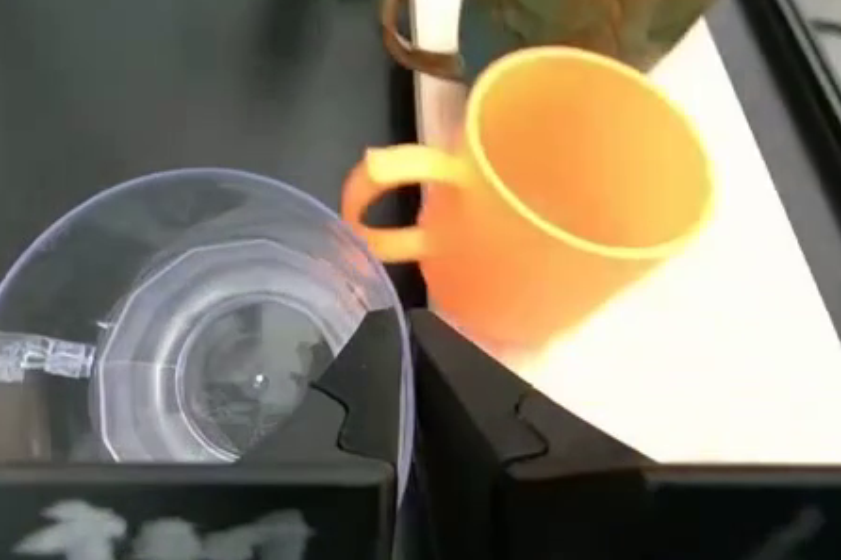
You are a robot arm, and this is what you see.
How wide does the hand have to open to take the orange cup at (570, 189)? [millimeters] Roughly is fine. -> 109mm
